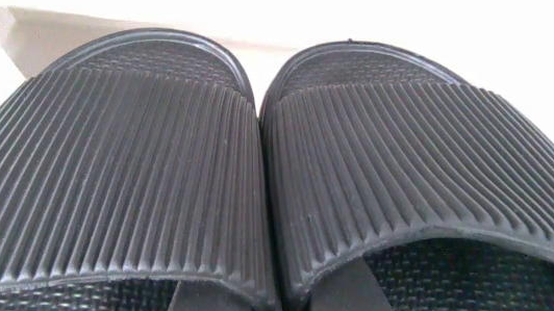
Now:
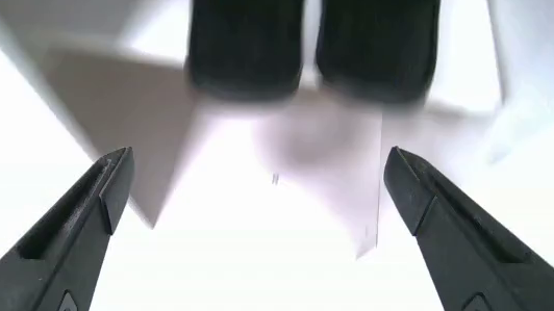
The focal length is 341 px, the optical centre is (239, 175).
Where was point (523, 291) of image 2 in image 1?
on the gripper
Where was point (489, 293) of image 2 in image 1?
on the gripper
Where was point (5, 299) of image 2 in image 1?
on the gripper
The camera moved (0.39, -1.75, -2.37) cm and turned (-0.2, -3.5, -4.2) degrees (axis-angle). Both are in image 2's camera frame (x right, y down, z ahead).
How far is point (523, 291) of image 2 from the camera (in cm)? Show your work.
Same point in image 1: it moves with the camera, so can't triangulate
Depth: about 6.7 cm
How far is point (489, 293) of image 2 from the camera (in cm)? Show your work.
Same point in image 1: it moves with the camera, so can't triangulate
Depth: about 7.3 cm
